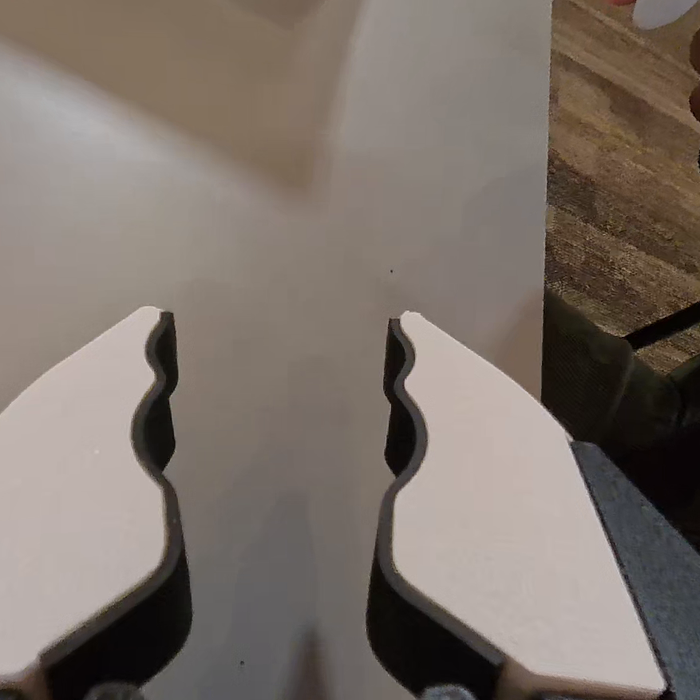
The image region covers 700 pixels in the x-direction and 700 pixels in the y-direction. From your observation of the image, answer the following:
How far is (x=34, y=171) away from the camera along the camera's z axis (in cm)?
17.2

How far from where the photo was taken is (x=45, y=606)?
0.214ft

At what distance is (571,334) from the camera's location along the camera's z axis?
0.358m

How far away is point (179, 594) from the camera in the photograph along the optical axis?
0.243 feet

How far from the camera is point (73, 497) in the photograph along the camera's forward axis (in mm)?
79

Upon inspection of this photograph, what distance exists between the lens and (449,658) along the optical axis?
68 mm

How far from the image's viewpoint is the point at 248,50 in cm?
22.6

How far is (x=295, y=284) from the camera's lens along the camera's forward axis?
0.199 metres
